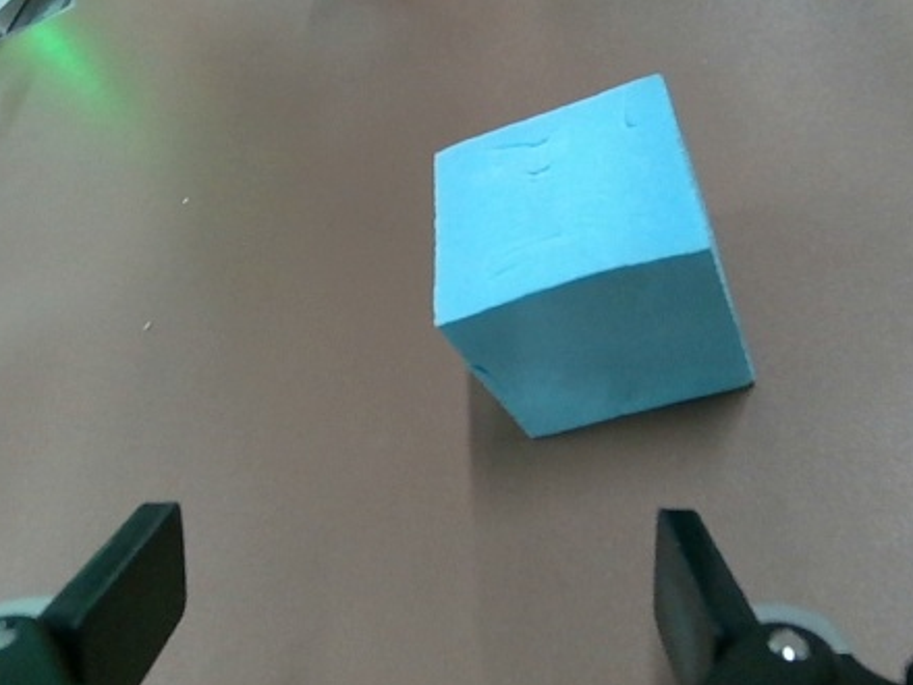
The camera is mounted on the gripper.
<question>Before the grasp: does the block located at (584,304) fit within a 4.6 inches grip aperture? Write 1 for yes and 0 for no.</question>
<answer>1</answer>
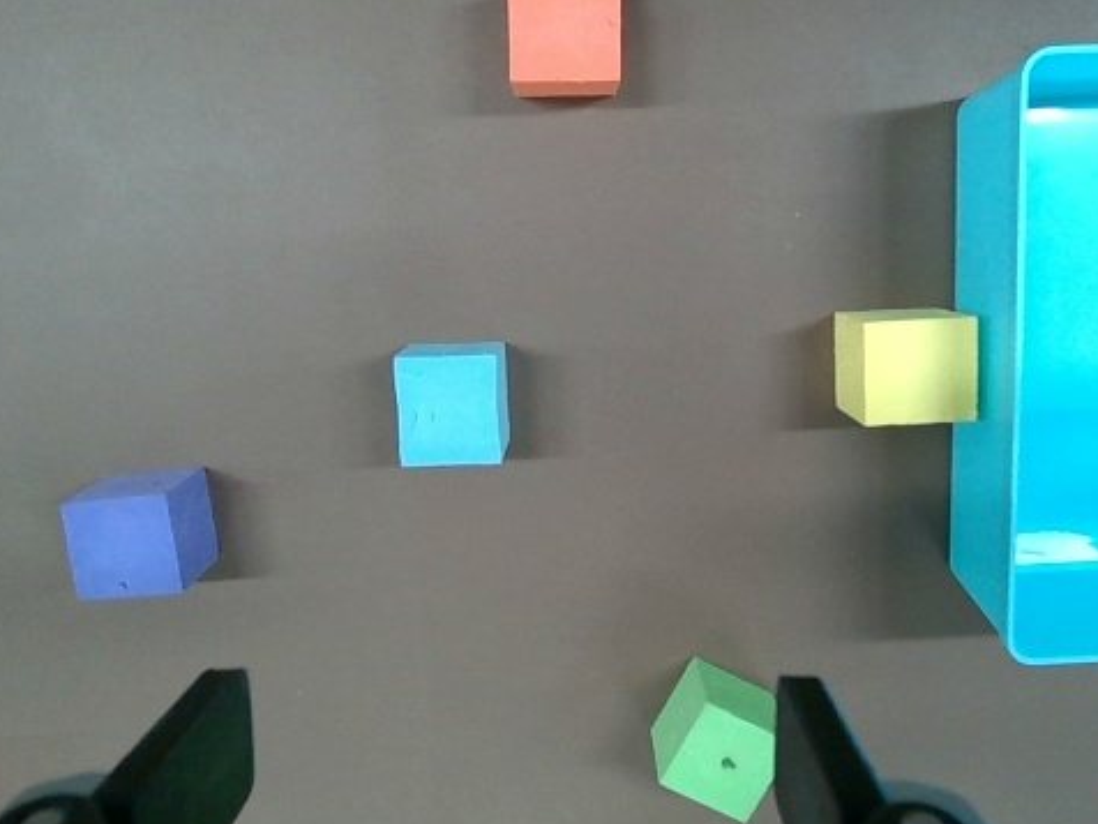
<question>Before the grasp: does the cube located at (905,361) fit within a 1 inch grip aperture? Write 1 for yes and 0 for no.</question>
<answer>0</answer>
